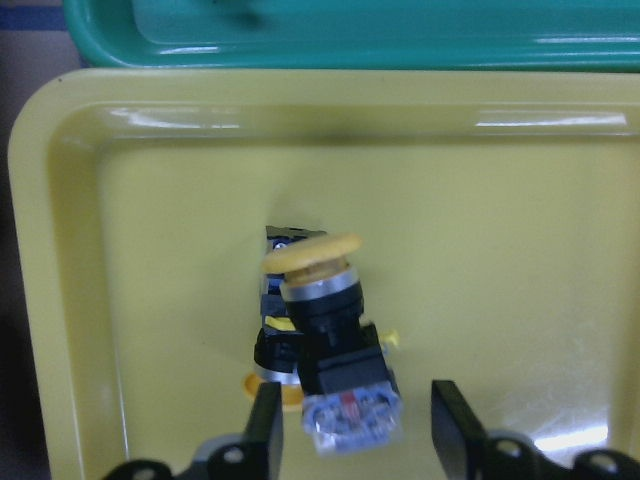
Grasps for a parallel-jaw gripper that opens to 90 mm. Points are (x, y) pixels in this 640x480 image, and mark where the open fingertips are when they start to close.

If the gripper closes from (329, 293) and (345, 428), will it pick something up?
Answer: No

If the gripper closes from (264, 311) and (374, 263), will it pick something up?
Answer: Yes

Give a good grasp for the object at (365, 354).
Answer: [[262, 343], [393, 306]]

